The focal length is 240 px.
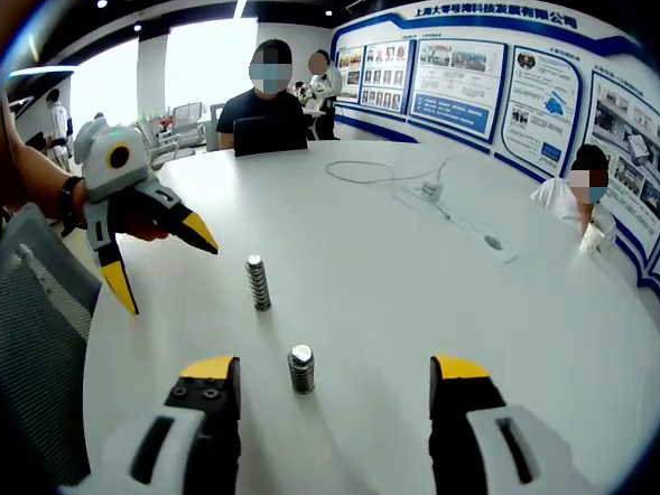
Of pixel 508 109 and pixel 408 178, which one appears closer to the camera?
pixel 408 178

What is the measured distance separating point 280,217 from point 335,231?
0.284 feet

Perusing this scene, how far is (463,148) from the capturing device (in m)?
1.946

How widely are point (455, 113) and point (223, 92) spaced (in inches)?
147.55

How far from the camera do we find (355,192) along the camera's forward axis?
1.463ft

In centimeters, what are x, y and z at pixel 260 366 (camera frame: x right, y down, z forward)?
(-5.6, 9.5, 16.5)

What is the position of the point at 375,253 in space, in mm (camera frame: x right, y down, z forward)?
(58, 8, 294)

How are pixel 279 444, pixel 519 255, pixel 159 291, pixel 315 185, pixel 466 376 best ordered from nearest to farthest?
1. pixel 466 376
2. pixel 279 444
3. pixel 159 291
4. pixel 519 255
5. pixel 315 185

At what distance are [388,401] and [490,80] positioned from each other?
2454mm

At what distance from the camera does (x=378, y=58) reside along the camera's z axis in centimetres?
255.3

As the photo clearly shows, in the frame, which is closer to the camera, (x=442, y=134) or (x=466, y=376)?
(x=466, y=376)

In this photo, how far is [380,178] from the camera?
1.715 feet

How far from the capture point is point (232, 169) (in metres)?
0.522

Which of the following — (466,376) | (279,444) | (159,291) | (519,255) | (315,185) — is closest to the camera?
(466,376)

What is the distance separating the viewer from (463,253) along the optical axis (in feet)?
1.016

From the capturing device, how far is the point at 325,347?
0.185 meters

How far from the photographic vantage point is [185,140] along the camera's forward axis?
2456 millimetres

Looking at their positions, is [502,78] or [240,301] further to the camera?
[502,78]

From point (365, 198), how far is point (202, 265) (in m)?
0.299

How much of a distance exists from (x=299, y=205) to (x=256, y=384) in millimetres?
290

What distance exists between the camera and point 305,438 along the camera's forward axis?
12.2 centimetres

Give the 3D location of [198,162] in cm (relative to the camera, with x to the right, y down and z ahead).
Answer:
(-38.2, -24.6, 58.0)

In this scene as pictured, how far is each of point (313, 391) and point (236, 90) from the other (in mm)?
4646
